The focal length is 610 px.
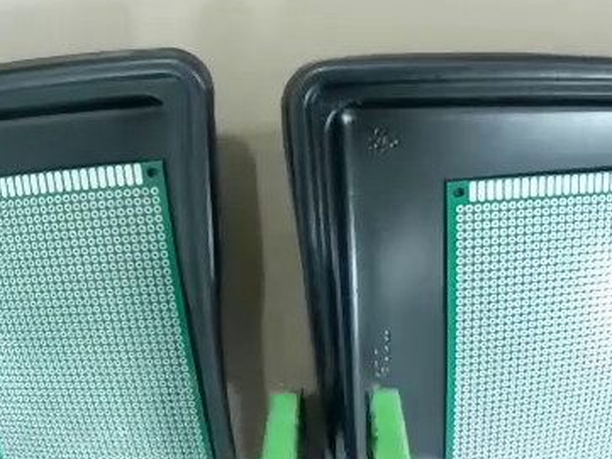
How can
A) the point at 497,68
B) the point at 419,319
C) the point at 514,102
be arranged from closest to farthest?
1. the point at 497,68
2. the point at 514,102
3. the point at 419,319

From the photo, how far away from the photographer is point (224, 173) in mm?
163

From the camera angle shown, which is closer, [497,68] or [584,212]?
[497,68]

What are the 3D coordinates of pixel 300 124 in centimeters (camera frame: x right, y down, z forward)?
(-0.1, -2.0, 11.8)

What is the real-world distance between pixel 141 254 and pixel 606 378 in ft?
0.49

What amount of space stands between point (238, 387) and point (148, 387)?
0.091 feet

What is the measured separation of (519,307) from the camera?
0.562 ft

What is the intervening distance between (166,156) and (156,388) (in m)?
0.07

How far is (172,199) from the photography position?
6.26 inches

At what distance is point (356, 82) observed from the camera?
0.384 feet

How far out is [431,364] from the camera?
17.6cm

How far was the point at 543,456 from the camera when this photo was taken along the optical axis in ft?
0.62

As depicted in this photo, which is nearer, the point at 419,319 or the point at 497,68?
the point at 497,68

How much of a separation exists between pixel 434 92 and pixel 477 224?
0.05 m

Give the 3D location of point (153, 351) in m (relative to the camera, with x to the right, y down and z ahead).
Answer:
(-0.045, 0.035, 0.173)

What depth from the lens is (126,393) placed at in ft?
0.58

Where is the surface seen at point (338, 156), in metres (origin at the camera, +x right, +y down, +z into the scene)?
(0.007, -0.017, 0.142)

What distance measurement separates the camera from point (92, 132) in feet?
0.50

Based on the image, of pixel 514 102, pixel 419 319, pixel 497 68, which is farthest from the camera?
pixel 419 319

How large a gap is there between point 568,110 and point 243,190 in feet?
0.30

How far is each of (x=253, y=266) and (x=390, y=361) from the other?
0.160 feet

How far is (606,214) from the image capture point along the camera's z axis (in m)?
0.16
